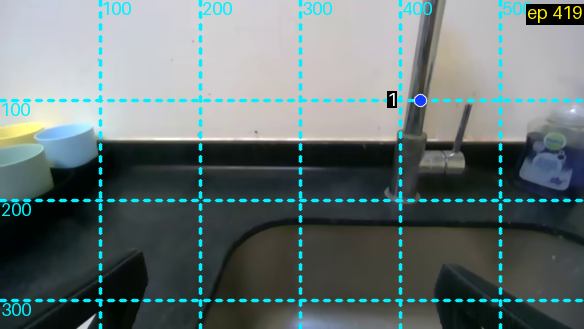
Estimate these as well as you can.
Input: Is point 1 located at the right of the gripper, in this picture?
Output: Yes.
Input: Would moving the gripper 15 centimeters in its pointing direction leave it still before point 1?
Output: Yes.
